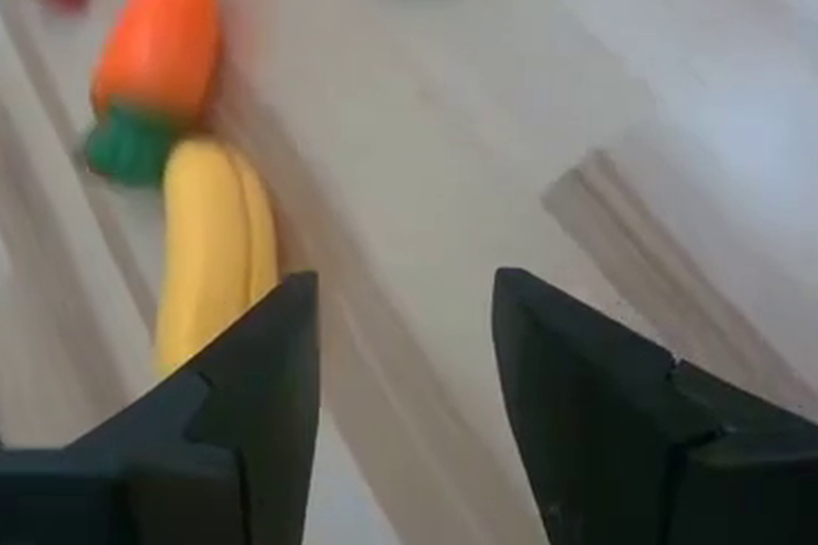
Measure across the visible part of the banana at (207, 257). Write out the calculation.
Physical size ~ 3.5 cm
Edges: (164, 255), (277, 262)
Size in pixels = sqrt((277 - 164)**2 + (262 - 255)**2) = 113 px
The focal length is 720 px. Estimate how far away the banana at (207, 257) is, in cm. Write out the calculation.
Distance from the camera = focal length * physical size / size in pixels = 720 * 3.5 / 113 = 22.3 cm
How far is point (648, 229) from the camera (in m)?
0.20
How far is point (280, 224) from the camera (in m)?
0.25
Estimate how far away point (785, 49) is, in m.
0.19
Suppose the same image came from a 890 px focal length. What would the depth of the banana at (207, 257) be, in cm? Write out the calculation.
Distance from the camera = focal length * physical size / size in pixels = 890 * 3.5 / 113 = 27.6 cm
